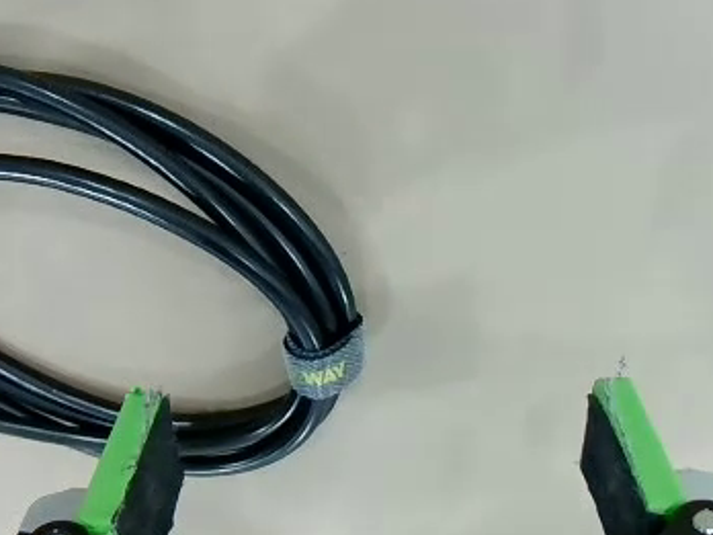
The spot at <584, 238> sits 0.185 metres from the camera.
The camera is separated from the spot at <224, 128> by 0.169 metres.
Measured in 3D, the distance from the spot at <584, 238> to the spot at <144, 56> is 0.117 metres.
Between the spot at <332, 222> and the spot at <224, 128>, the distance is 0.035 metres.
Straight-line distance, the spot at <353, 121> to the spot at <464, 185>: 0.031 metres.
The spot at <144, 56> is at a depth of 0.161 metres.
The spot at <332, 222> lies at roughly 0.180 metres from the camera.
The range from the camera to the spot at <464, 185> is 0.177 metres.
